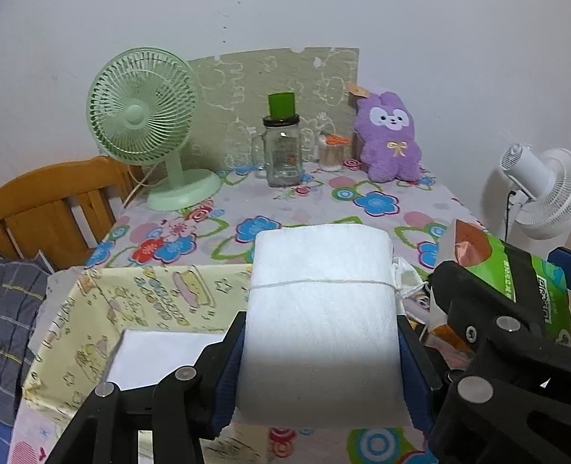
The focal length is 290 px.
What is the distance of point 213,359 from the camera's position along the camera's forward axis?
0.084 meters

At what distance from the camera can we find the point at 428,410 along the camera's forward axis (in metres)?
0.057

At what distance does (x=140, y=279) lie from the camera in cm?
25.8

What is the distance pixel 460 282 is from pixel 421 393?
4.2 cm

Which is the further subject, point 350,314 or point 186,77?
point 186,77

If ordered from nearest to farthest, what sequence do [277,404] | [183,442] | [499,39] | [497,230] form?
1. [183,442]
2. [277,404]
3. [499,39]
4. [497,230]

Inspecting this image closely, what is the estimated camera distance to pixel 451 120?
2.126 feet

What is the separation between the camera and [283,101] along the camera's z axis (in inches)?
20.16

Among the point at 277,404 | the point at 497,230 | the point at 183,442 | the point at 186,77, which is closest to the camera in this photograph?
the point at 183,442

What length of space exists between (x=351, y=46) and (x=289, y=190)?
0.373 meters

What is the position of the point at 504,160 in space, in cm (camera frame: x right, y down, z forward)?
(58.8, -20.6, 60.7)

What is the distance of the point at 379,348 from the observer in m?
0.091

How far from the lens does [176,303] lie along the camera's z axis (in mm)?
271

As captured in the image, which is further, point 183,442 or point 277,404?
point 277,404

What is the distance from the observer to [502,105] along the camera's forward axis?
607 millimetres

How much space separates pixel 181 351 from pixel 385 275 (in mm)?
248

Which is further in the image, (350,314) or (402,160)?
(402,160)

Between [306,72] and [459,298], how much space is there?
64.4 cm

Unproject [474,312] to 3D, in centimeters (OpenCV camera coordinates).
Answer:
(5.7, 2.4, 7.2)

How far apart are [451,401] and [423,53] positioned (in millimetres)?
758

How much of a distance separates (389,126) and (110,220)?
0.782 metres

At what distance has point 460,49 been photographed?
1.749 ft

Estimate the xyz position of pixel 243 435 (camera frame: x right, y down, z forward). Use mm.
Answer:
(-26, 110, 129)
